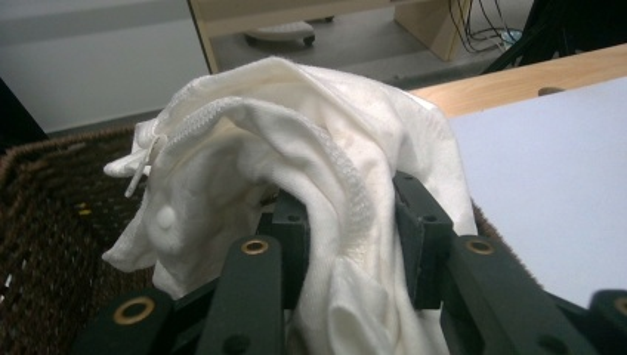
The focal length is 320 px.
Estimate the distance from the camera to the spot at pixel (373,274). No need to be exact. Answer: about 8 centimetres
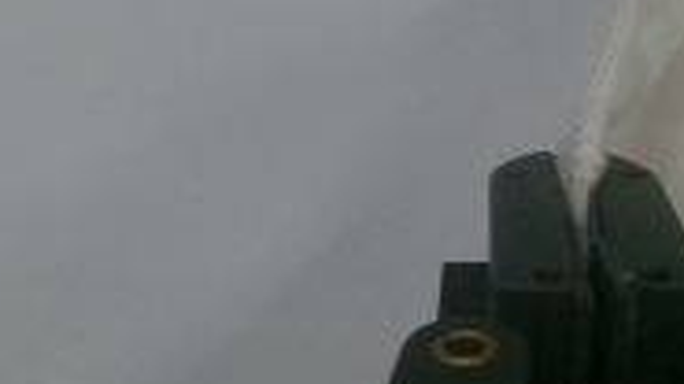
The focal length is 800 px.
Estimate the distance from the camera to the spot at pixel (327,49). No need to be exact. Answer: about 18 centimetres
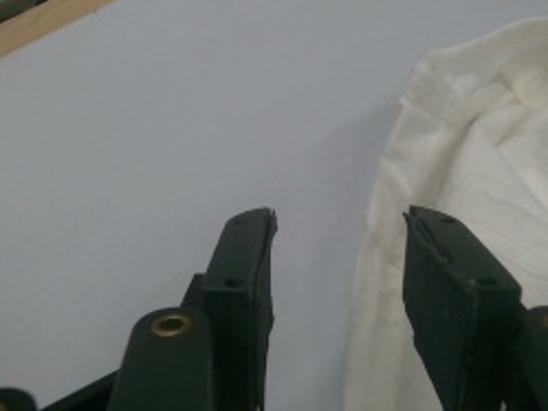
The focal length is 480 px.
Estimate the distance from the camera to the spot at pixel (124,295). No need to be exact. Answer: about 17 centimetres
